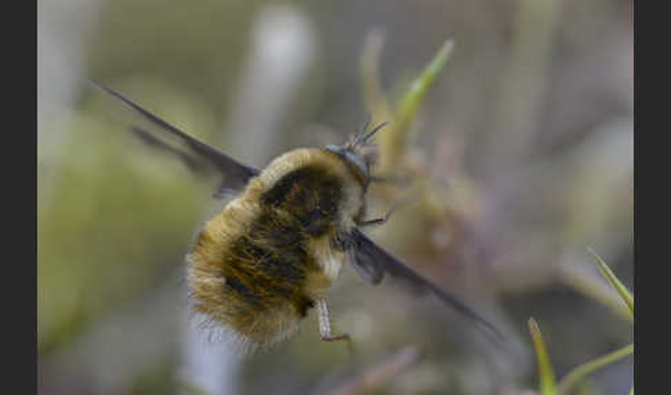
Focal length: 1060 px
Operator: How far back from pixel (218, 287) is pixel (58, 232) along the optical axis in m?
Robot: 0.021 m
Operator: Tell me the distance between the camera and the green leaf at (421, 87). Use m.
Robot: 0.063 m
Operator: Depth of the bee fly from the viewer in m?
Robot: 0.054 m
